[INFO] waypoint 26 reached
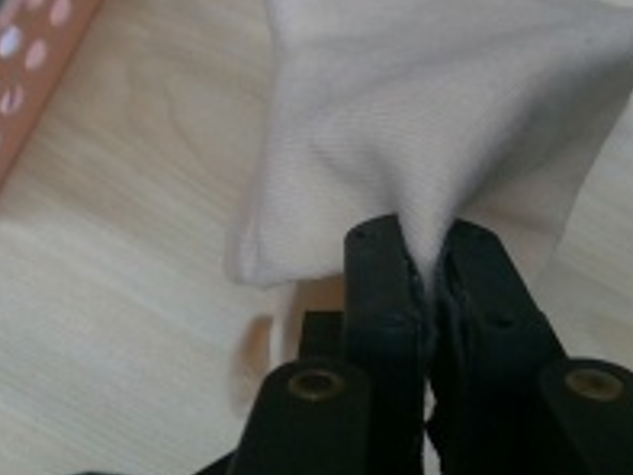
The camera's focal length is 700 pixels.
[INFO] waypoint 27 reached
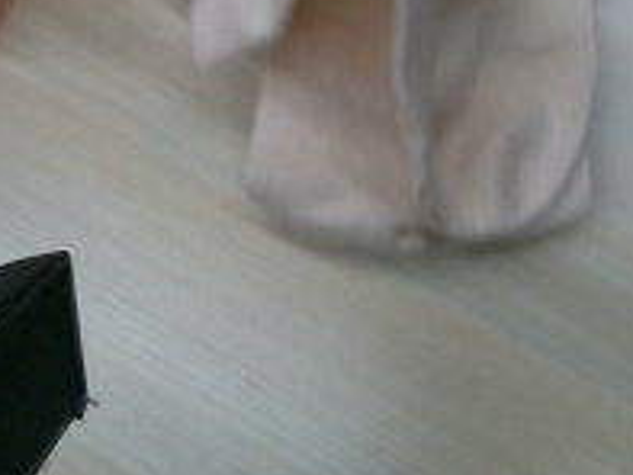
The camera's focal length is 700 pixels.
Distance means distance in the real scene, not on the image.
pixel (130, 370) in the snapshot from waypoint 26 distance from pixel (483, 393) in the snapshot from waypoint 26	17 centimeters.
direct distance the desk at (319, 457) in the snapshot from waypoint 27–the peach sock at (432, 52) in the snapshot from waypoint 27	11 centimeters.
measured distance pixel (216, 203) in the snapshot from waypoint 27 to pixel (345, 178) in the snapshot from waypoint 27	4 centimeters.
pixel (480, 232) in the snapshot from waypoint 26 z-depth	11 centimeters.
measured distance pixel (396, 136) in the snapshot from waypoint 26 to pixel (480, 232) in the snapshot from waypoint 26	2 centimeters.
